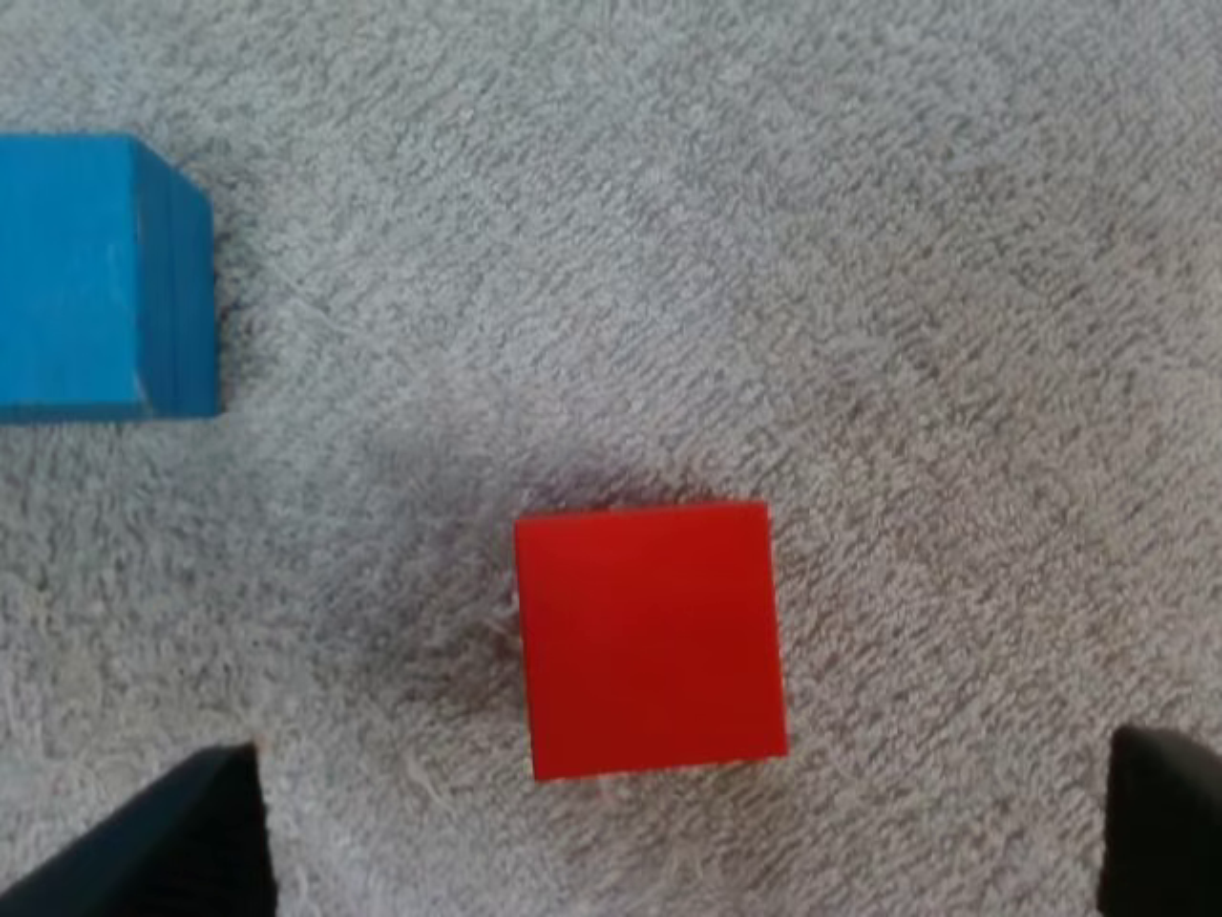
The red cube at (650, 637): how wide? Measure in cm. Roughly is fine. 4 centimeters
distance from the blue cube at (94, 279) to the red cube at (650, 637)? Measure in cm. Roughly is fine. 9 centimeters
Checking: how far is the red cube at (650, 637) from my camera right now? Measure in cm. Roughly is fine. 18 centimeters
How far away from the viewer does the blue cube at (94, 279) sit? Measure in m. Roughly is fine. 0.16 meters
